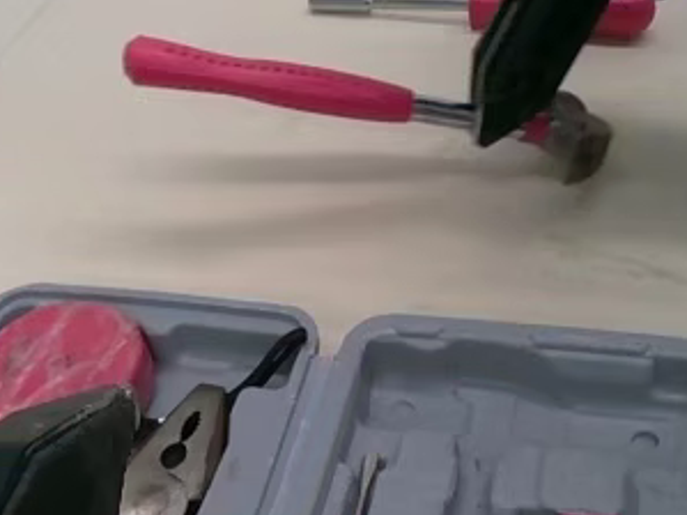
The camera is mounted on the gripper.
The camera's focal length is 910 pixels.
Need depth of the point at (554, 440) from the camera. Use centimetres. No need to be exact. Its depth is about 25 cm.
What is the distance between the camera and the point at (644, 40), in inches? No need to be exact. The depth is 16 in.
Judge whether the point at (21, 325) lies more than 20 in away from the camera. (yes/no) no
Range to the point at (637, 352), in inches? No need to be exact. Estimated at 10 in.
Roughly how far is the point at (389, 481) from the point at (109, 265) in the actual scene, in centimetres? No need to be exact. Looks like 15 cm.
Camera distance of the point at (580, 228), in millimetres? Somewhere near 324 mm.
